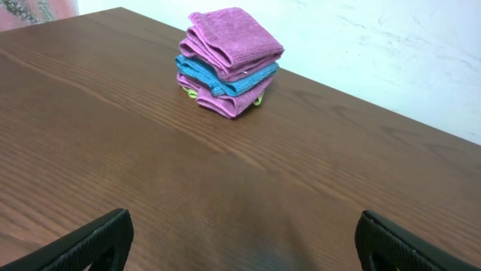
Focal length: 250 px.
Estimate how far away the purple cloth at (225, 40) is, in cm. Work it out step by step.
True size ≈ 13.5 cm
Opposite edges: (189, 16), (264, 66)
Size in pixels = √((264 - 189)² + (66 - 16)²) = 90 px
Depth = focal length × true size / size in pixels = 250 × 13.5 / 90 = 37.5 cm
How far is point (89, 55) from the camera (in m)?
0.44
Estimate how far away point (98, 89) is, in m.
0.38
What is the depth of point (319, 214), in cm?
29.8
